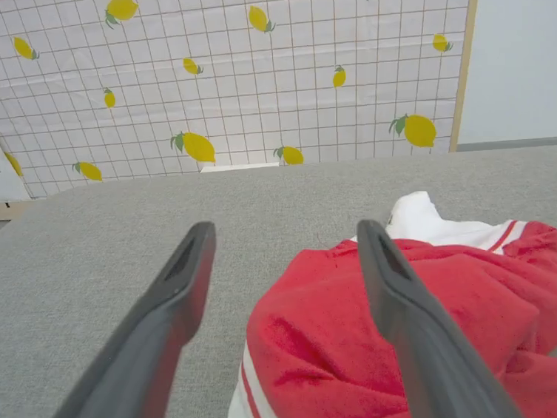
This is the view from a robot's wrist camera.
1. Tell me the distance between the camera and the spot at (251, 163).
Somewhere near 39.2 in.
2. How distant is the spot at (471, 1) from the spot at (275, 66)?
About 17.7 in, straight-line.
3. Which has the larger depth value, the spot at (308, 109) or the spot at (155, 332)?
My answer is the spot at (308, 109).
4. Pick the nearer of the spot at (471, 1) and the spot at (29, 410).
The spot at (29, 410) is closest.
